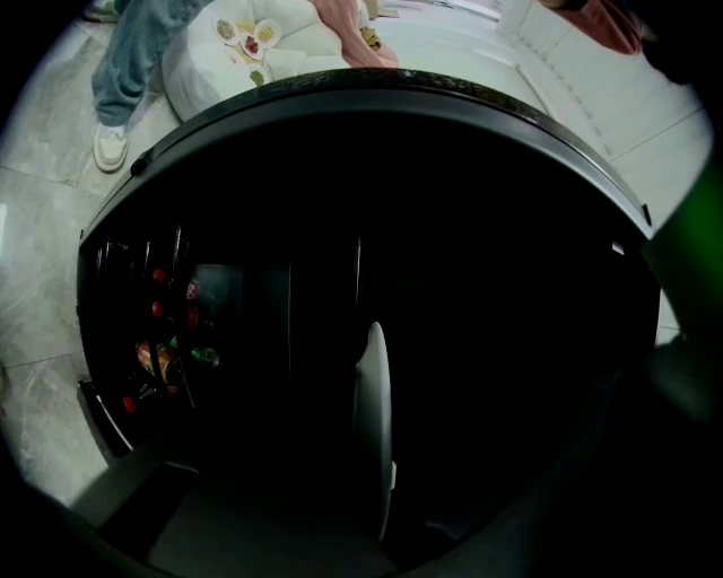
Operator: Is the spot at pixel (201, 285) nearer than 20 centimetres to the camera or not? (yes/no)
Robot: no
